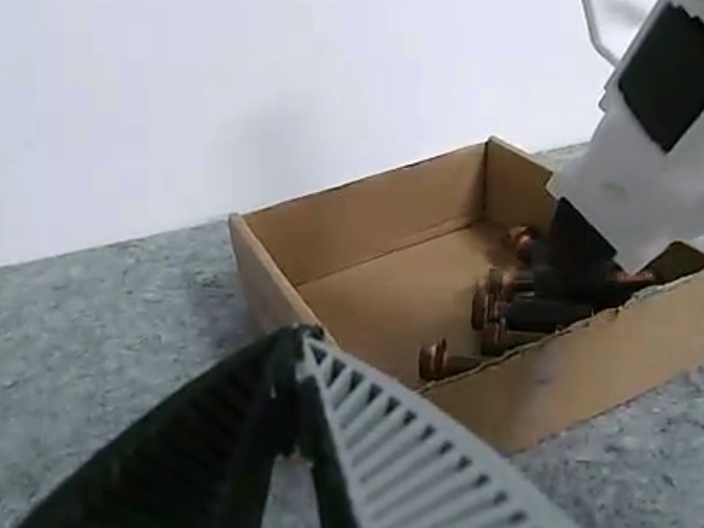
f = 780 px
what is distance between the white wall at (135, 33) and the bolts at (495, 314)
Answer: 24.6 centimetres
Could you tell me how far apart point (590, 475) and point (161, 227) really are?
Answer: 29.9 centimetres
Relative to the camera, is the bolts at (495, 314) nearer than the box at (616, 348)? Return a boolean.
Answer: False
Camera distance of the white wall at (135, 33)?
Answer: 41.9 centimetres
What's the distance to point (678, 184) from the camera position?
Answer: 22.1 centimetres
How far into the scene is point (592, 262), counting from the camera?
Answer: 26.6 centimetres
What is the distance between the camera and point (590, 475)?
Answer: 27.8 centimetres
